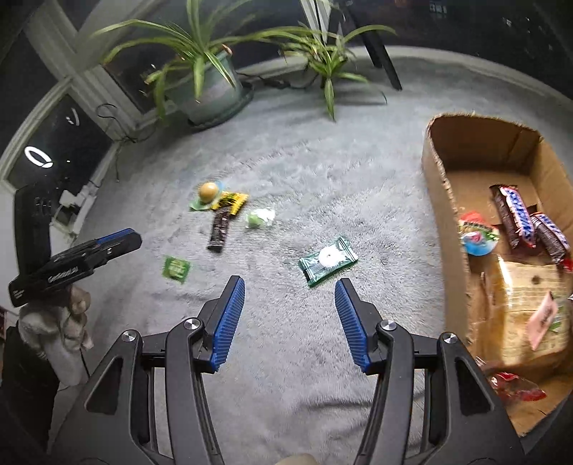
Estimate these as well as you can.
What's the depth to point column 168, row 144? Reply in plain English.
Depth: 41.1 centimeters.

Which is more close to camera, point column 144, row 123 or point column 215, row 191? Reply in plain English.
point column 215, row 191

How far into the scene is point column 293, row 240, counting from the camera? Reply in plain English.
It's 20.9 centimeters away.

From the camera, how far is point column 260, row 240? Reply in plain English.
About 22.1 centimeters from the camera.

